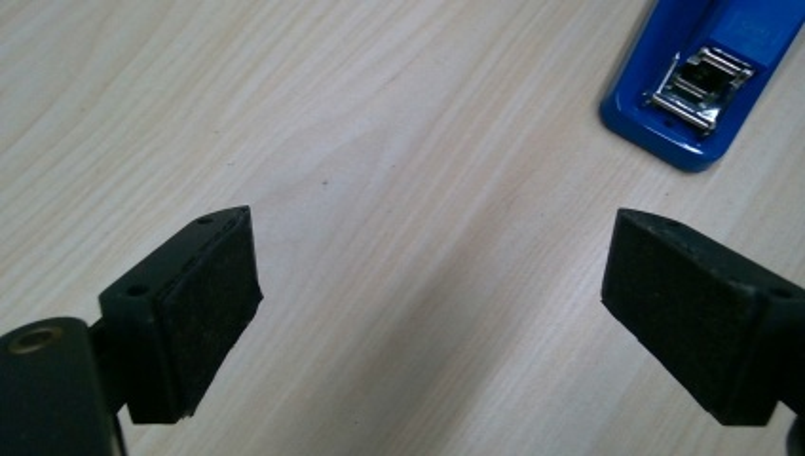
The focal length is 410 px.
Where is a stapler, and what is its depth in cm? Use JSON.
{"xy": [711, 46], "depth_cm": 14.8}
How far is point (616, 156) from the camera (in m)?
0.17
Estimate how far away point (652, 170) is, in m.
0.17
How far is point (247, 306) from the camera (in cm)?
9.3
